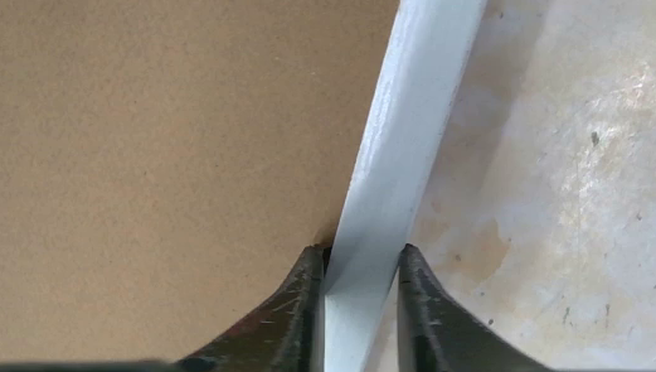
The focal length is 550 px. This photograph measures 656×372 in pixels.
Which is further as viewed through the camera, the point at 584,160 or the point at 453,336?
the point at 584,160

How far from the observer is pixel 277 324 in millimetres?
92

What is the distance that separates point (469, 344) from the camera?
0.08 meters

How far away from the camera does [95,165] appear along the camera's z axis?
167mm

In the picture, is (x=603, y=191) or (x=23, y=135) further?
(x=23, y=135)

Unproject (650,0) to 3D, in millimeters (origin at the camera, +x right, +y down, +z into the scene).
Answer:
(77, -44, 122)

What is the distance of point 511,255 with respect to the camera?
156 mm

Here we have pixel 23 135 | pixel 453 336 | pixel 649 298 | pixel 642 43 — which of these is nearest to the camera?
pixel 453 336

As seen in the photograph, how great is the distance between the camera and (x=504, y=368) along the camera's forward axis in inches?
2.80

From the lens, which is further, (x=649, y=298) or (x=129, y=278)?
(x=129, y=278)

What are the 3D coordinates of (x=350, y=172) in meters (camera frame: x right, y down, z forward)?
(0.007, -0.004, 0.150)

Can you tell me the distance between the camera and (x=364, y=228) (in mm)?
151

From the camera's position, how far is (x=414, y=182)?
0.470ft

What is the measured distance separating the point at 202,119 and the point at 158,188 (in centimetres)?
2.7

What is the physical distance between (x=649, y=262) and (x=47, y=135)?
177 mm

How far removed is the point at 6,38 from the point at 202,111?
0.06m

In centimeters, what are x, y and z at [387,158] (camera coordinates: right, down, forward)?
(1.6, -0.7, 14.3)

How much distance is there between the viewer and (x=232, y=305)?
174 mm

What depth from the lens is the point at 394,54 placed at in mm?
135

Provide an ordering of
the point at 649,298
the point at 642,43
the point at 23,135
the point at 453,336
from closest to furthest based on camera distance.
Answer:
the point at 453,336 → the point at 642,43 → the point at 649,298 → the point at 23,135

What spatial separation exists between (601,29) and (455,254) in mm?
74

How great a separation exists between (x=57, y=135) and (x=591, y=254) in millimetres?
158

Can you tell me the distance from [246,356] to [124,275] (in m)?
0.12
